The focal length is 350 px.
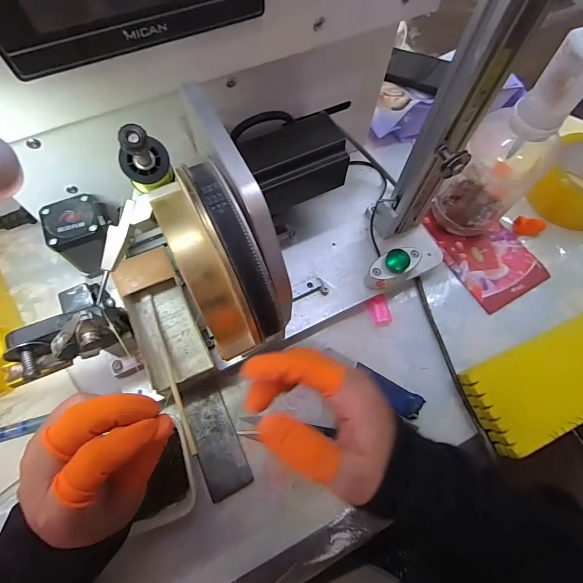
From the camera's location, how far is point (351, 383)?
0.633 feet

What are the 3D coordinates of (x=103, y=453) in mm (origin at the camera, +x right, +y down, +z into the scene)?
(-89, 77, 167)

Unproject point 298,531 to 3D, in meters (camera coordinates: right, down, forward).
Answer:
(0.006, 0.201, 0.297)

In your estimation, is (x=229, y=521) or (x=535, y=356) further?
(x=535, y=356)

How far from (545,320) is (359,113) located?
11.37 inches

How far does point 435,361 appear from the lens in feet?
1.167

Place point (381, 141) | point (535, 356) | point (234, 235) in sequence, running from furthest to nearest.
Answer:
point (381, 141), point (535, 356), point (234, 235)

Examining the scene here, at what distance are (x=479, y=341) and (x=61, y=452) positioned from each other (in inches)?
14.09

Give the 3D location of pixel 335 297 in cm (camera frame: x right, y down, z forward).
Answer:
(4.5, 0.6, 35.9)

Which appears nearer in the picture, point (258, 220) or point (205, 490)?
point (258, 220)

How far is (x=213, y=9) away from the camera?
0.190 metres

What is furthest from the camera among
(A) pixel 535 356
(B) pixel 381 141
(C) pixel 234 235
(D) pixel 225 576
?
(B) pixel 381 141

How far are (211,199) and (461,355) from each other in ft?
0.973

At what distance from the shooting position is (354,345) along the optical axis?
0.356 metres

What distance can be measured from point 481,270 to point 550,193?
0.146 m

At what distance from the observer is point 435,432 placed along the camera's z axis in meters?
0.332

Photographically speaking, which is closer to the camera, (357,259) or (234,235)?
(234,235)

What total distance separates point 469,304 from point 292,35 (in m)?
0.304

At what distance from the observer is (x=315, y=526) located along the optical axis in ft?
0.982

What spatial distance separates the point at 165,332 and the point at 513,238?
15.77 inches

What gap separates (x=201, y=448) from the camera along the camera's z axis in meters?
0.317

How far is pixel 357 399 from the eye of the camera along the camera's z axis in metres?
0.192

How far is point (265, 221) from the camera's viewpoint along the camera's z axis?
0.593 feet
